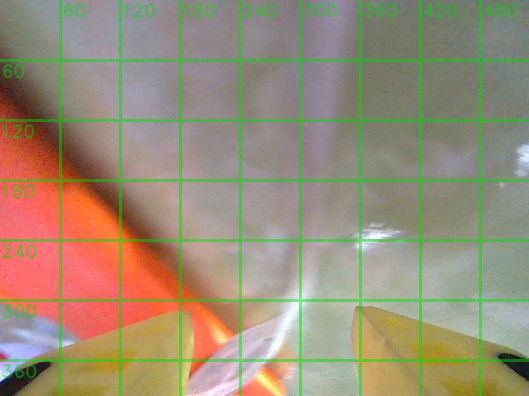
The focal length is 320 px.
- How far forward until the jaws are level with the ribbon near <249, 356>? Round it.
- 0.05 meters.
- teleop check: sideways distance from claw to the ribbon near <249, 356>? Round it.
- Left: 0.01 meters.
